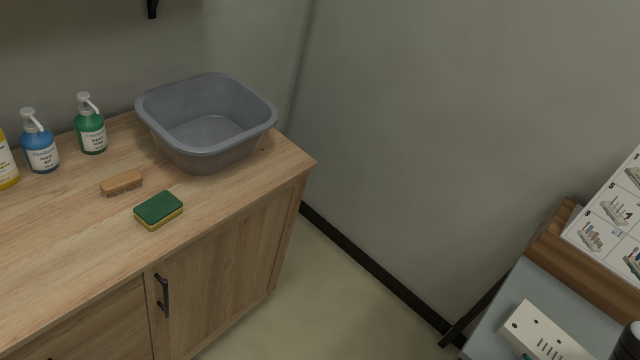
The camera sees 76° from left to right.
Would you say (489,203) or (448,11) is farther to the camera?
(489,203)

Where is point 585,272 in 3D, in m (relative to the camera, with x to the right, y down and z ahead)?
(0.701, 0.244, 1.085)

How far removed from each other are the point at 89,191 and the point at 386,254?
1287 millimetres

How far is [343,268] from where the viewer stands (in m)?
1.989

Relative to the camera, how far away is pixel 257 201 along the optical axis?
109.3cm

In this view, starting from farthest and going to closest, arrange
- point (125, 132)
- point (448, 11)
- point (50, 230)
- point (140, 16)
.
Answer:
point (448, 11) → point (125, 132) → point (140, 16) → point (50, 230)

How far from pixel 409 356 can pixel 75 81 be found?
1.580m

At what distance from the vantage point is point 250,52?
147.1 cm

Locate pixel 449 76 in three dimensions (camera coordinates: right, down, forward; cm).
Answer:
(42.0, -33.5, 133.2)

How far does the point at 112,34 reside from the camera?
3.424ft

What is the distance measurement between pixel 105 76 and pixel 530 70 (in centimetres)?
117.4

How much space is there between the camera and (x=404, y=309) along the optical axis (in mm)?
1904

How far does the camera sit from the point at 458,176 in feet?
4.814

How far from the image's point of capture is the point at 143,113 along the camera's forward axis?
1.019m

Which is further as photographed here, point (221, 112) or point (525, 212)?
point (525, 212)

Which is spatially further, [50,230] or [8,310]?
[50,230]

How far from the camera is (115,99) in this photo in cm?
116.5

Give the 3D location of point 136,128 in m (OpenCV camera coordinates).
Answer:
(-0.519, -0.146, 1.164)

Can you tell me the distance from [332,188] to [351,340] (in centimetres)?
67.4

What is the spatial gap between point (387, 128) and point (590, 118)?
0.665 meters

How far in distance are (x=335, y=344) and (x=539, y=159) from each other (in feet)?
3.489

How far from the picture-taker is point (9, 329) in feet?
2.396

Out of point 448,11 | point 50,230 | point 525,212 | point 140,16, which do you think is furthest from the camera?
point 525,212
